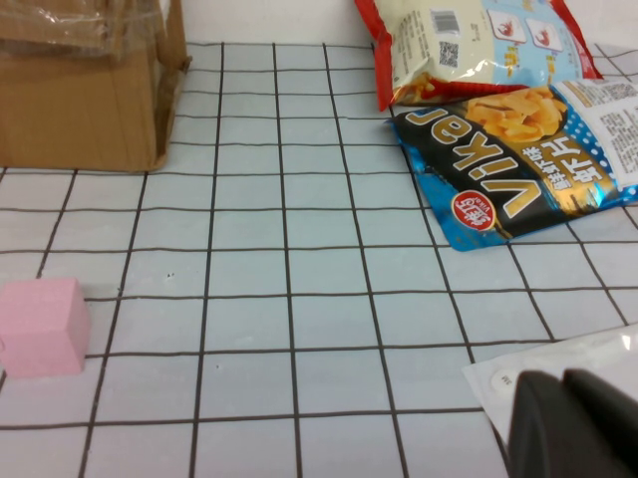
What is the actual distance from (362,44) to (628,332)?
378 mm

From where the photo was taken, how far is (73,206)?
40.5 centimetres

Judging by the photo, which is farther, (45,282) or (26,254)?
(26,254)

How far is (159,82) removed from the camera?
0.482 meters

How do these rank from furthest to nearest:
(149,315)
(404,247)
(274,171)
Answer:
(274,171), (404,247), (149,315)

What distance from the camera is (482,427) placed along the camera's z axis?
0.315 metres

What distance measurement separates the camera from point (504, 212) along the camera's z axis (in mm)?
411

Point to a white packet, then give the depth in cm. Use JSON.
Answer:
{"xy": [498, 382], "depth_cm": 33.5}

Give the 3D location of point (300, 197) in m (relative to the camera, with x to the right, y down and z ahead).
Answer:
(-0.012, -0.040, 0.435)

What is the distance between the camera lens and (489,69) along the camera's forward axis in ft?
1.627

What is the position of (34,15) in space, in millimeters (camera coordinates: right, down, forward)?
(-155, -131, 335)

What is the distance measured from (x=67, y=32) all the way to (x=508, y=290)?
0.305m

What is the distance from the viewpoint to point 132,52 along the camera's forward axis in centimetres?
36.3

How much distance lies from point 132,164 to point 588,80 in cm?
36.7

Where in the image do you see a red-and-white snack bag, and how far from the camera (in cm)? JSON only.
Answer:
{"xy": [469, 41], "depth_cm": 49.2}

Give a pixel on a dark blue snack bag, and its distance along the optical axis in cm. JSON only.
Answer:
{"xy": [518, 164], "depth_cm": 43.2}

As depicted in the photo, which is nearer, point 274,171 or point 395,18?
point 274,171

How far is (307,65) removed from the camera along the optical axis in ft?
1.874

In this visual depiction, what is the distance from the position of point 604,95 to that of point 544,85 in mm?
53

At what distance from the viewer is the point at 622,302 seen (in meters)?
0.391
